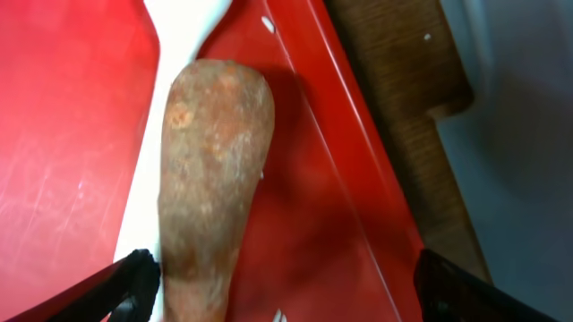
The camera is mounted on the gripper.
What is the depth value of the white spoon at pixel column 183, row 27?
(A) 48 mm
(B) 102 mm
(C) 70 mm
(B)
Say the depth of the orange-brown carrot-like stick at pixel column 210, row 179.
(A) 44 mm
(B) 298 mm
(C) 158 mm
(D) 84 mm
(D)
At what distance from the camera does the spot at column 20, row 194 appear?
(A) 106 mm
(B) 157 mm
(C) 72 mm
(A)
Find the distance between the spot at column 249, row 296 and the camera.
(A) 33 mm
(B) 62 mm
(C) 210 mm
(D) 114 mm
(D)
